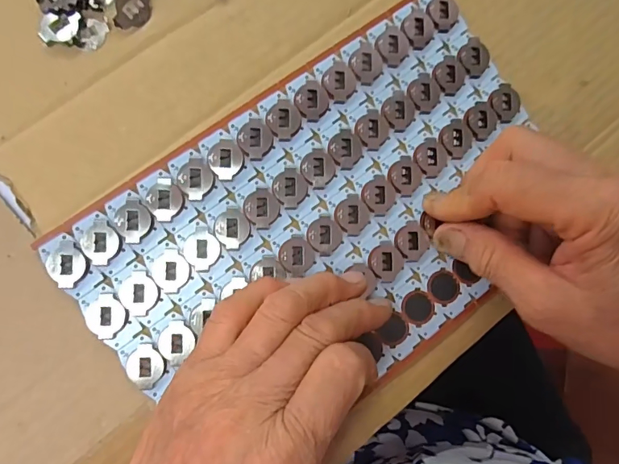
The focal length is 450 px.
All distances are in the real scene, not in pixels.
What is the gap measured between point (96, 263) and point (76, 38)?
11.1cm

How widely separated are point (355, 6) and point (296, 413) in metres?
0.21

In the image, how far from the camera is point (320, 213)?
0.779 feet

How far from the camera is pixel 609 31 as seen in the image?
0.28 meters

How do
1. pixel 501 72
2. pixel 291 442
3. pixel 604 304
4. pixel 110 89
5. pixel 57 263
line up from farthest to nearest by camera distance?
pixel 501 72, pixel 110 89, pixel 57 263, pixel 604 304, pixel 291 442

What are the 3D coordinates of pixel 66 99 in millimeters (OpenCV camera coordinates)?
(-119, -64, 233)

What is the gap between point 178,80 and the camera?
23.9 centimetres

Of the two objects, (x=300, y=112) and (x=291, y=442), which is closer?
(x=291, y=442)

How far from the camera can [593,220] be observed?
0.18 meters

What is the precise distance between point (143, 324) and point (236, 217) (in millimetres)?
69

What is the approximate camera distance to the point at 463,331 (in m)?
0.24

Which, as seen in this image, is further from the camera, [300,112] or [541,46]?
[541,46]

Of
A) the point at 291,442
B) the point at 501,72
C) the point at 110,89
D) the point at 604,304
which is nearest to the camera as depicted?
the point at 291,442

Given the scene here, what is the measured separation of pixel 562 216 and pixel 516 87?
112mm

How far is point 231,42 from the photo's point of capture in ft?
0.81

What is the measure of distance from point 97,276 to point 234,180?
3.15 inches

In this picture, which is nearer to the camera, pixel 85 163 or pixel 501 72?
pixel 85 163

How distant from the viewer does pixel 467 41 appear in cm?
26.0

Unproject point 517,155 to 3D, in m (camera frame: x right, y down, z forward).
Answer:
(0.097, -0.035, 0.214)

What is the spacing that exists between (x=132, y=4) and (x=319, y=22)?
94 mm

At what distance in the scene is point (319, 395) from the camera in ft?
0.55

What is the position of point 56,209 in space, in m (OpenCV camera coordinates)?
(-0.122, -0.010, 0.224)

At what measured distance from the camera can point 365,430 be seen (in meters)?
0.23
